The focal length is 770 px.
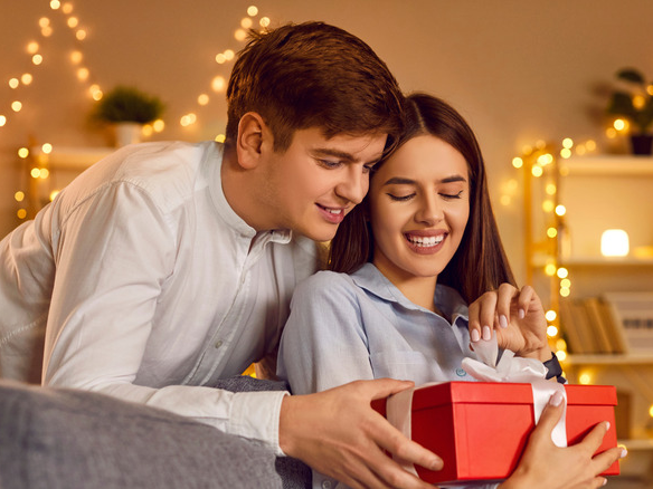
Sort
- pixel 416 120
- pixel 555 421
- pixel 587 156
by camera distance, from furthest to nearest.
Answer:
pixel 587 156 → pixel 416 120 → pixel 555 421

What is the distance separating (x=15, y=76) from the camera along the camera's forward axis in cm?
337

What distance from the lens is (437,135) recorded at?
1.38 metres

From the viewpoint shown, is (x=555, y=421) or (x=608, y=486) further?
(x=608, y=486)

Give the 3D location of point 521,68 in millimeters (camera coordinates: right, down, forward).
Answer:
(952, -859, 3725)

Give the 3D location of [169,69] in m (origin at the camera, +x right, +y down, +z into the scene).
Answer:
(-0.71, -0.79, 3.49)

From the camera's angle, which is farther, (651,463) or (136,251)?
(651,463)

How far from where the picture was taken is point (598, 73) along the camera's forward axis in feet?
12.4

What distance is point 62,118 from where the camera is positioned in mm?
3404

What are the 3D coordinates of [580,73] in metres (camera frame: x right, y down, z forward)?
(1.26, -0.85, 3.76)

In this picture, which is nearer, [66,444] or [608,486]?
[66,444]

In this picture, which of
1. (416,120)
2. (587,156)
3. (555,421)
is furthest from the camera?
(587,156)

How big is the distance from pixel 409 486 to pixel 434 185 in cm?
62

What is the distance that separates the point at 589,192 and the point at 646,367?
892 millimetres

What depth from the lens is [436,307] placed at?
148 cm

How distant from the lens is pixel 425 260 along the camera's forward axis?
1366 mm

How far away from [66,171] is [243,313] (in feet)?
7.60

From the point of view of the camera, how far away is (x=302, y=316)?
1.20 metres

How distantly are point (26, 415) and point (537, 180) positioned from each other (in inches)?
139

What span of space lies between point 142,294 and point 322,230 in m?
0.33

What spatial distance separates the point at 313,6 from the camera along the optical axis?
11.8ft

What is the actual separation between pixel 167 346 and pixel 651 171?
10.1 feet

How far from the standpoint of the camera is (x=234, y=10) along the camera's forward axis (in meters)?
3.54
